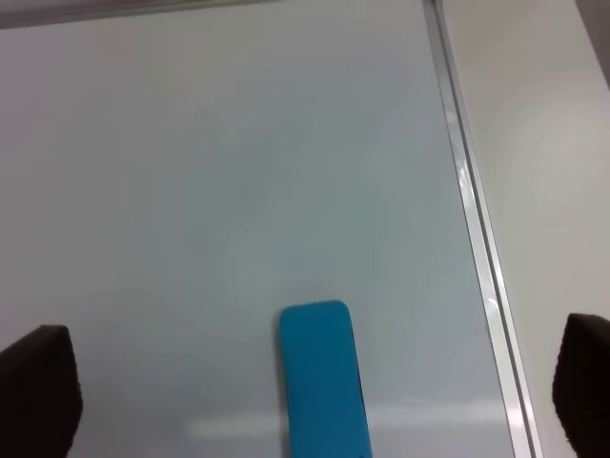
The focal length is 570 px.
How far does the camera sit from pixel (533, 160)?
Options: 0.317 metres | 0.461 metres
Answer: 0.461 metres
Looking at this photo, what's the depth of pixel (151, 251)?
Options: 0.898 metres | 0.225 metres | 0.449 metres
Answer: 0.449 metres
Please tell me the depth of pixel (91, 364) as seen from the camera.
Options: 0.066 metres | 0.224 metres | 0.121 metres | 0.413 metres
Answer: 0.413 metres
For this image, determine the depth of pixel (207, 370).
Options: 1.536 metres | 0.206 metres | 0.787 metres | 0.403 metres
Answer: 0.403 metres
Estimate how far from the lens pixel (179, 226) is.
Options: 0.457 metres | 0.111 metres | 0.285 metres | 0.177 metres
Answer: 0.457 metres
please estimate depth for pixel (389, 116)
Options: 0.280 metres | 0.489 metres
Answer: 0.489 metres
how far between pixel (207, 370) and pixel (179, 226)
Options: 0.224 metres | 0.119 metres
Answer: 0.119 metres
